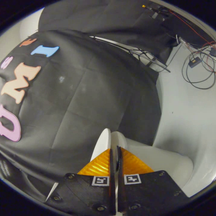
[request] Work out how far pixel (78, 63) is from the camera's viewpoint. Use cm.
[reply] It's roughly 64.8 centimeters from the lens.
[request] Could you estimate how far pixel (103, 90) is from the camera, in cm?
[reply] Maybe 66.1 centimeters.
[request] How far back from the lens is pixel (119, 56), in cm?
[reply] The depth is 76.5 centimeters.
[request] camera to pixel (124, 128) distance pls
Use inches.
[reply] Depth: 26.1 inches.
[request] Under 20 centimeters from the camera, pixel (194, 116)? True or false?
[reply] False
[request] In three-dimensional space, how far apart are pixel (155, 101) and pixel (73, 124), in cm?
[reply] I'd say 67.5 centimeters.
